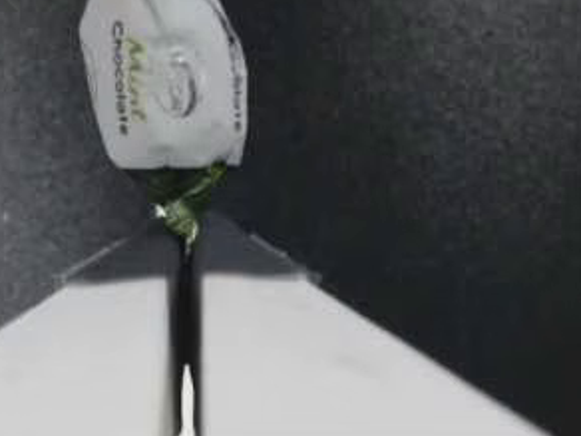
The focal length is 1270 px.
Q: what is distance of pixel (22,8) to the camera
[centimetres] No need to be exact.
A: ~36 cm.
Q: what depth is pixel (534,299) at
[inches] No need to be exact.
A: ~14 in.
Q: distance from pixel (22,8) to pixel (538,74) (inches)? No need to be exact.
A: ~6 in.
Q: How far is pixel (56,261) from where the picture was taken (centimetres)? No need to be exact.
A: ~34 cm.
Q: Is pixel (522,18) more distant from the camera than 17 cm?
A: Yes.
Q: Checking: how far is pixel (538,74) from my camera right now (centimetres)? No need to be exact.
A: ~36 cm.
